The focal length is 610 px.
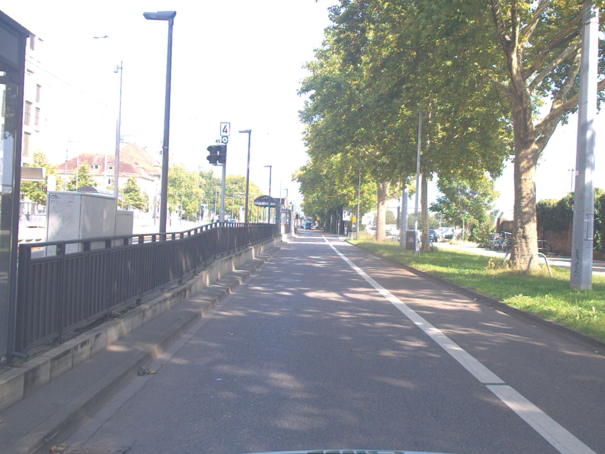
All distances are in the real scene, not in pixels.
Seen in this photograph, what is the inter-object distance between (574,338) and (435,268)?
10.6 metres

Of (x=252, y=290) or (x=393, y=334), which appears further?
(x=252, y=290)

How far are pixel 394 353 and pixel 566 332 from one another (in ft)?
10.4

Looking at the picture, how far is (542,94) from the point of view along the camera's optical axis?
33.0 metres

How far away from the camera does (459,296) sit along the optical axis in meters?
13.7

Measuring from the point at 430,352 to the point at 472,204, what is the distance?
72612 mm

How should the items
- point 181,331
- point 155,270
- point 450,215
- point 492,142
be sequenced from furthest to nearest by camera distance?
1. point 450,215
2. point 492,142
3. point 155,270
4. point 181,331

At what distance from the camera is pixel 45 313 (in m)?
5.50

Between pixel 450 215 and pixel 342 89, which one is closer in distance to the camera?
pixel 342 89

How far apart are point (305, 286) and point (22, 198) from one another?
436 inches

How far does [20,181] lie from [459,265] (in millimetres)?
18472

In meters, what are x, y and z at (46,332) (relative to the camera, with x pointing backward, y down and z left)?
(-5.54, 0.90, 2.28)

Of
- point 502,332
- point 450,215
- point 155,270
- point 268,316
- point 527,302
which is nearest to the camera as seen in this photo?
point 502,332

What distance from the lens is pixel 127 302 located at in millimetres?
8001

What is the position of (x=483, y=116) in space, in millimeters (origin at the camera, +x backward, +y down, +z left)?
(-29546, -5135, -8873)

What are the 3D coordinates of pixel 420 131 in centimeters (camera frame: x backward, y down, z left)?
(-3201, -480, -624)

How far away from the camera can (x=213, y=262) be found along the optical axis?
15.1 metres

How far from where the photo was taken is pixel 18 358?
4.95 m

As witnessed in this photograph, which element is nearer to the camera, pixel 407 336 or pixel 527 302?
pixel 407 336

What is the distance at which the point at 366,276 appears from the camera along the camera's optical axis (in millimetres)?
18804

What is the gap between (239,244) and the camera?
21597mm

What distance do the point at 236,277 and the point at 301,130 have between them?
42133 mm

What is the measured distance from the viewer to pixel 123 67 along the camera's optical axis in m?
7.70
